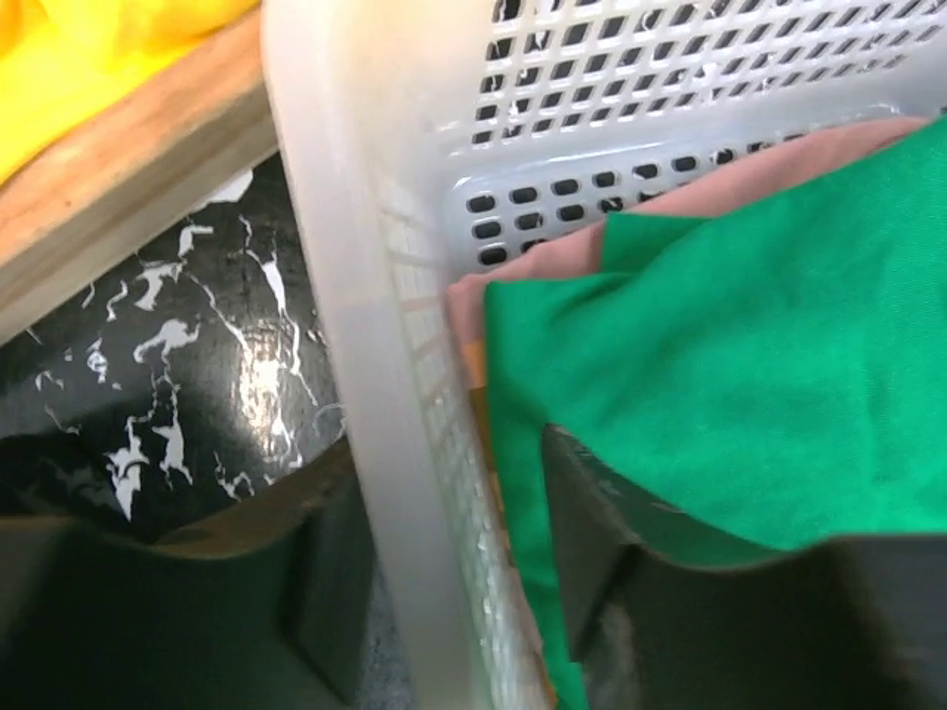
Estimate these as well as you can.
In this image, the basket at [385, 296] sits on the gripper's left.
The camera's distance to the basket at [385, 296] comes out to 10.2 cm.
